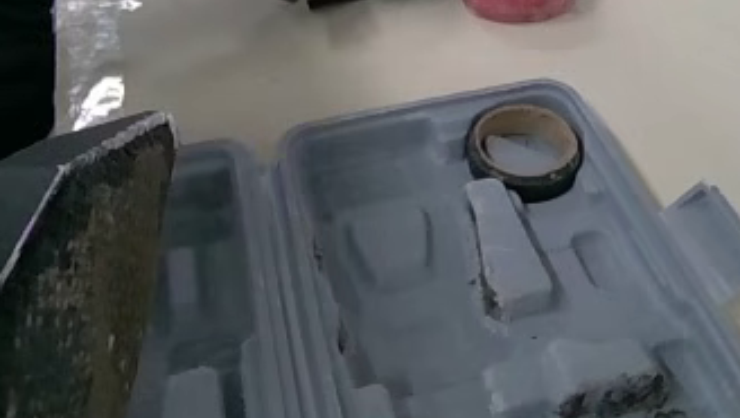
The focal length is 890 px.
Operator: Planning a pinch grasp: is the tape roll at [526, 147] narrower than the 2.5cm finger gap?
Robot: no
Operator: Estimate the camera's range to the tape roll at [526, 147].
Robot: Depth: 33.4cm.
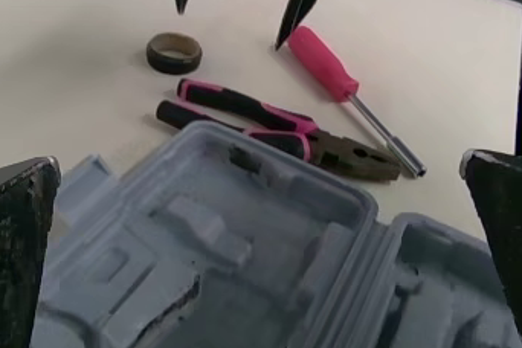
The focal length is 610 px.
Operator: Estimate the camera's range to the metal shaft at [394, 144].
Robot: Depth: 39.0cm.
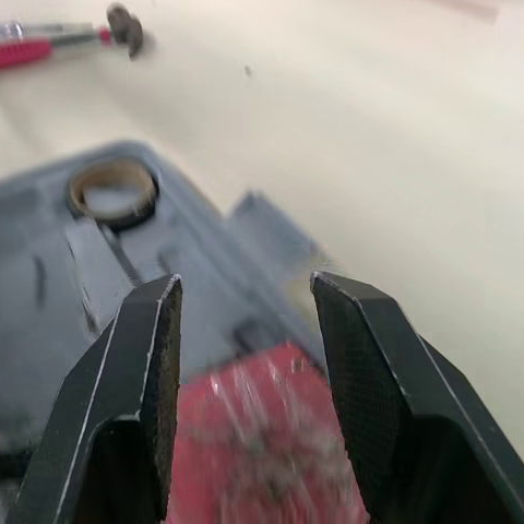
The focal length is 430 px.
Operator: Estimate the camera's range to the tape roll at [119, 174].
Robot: Depth: 22.8cm.
